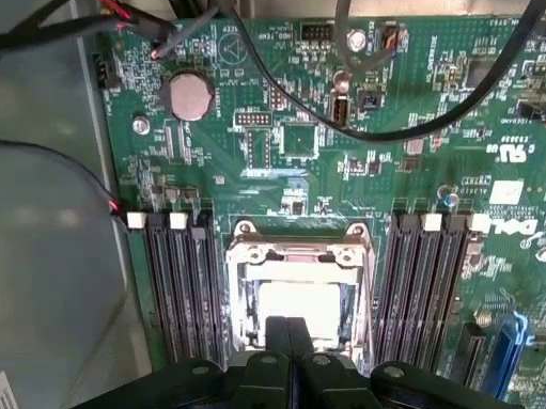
Is the spot at pixel (408, 271) farther from the camera than the spot at pixel (254, 9)? Return a boolean.
=> true
What's the range from the camera to the spot at pixel (74, 11)?
=> 0.16 metres
distance camera the spot at pixel (178, 221)
=> 0.19 metres
Depth reading at the spot at pixel (112, 92)?
=> 0.19 metres
Say how far the spot at pixel (178, 221) is from the spot at pixel (74, 11).
=> 0.10 metres
dist the spot at pixel (341, 349) to the spot at pixel (254, 9)?
=> 0.18 metres
How far away from the viewer does the spot at pixel (246, 268) sit?
=> 0.22 metres
dist the spot at pixel (408, 271) to the spot at pixel (246, 268)?
=> 0.08 metres
